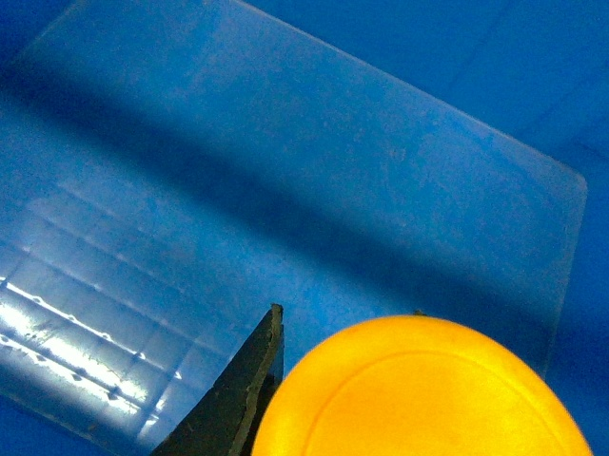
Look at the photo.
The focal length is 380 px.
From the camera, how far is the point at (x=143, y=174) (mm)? approximately 246 millimeters
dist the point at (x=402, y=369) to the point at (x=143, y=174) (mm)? approximately 230 millimeters
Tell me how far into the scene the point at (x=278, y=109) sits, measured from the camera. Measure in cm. approximately 27.3 centimeters
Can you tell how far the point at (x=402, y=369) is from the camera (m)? approximately 0.061 meters
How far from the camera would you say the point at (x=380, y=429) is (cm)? approximately 5.6 centimeters
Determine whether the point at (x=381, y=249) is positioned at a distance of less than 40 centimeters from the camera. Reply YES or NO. YES
